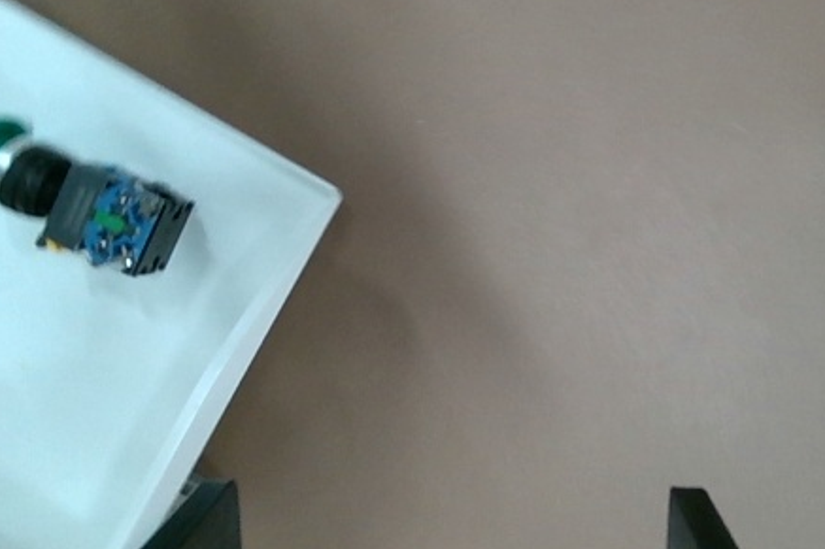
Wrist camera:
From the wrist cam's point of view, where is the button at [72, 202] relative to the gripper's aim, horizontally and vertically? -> 6.4 inches left; 2.3 inches up
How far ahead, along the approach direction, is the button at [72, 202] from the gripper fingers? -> around 5.4 inches
